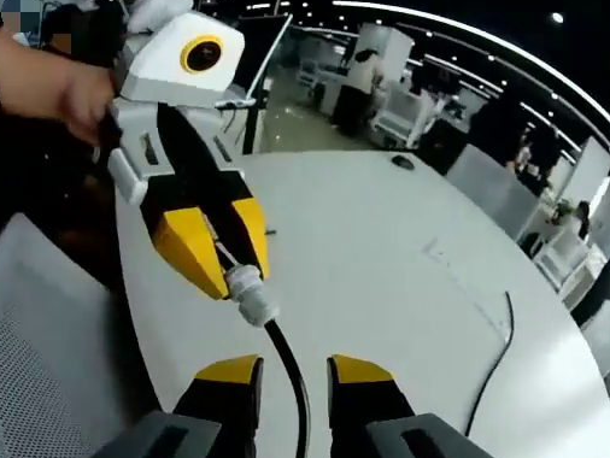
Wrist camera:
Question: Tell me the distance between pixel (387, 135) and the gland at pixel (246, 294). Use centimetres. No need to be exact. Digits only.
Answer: 283

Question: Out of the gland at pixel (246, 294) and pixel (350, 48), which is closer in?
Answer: gland at pixel (246, 294)

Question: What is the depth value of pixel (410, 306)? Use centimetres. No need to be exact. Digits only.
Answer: 40

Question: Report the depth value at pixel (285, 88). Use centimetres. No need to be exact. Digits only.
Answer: 448

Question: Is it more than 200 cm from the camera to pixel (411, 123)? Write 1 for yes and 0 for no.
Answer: 1

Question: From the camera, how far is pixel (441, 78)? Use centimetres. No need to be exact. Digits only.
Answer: 271

